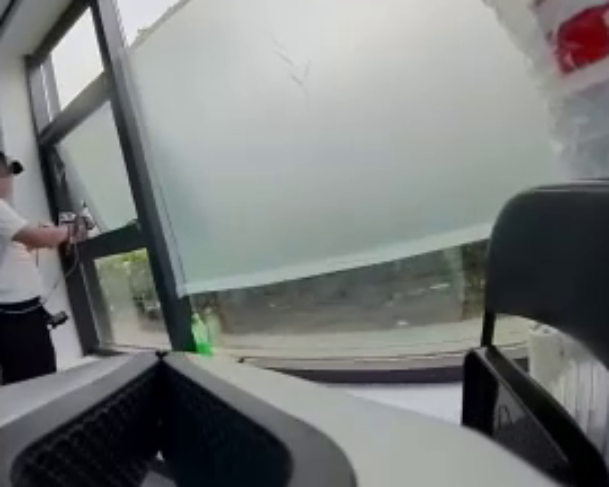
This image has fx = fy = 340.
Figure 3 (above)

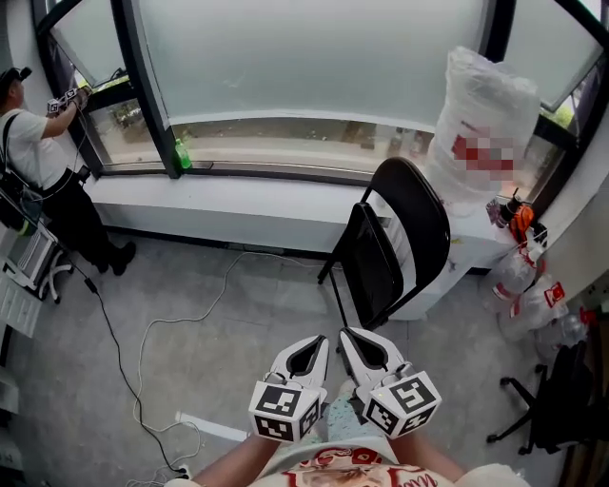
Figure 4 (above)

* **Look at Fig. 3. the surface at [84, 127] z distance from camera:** 1.58 metres.
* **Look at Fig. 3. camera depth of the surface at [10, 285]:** 1.06 metres.
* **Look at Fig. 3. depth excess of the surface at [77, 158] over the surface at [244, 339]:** 0.22 metres.
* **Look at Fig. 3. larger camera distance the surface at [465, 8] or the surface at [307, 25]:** The surface at [307, 25].
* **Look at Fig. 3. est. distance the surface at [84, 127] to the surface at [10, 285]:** 1.02 metres.
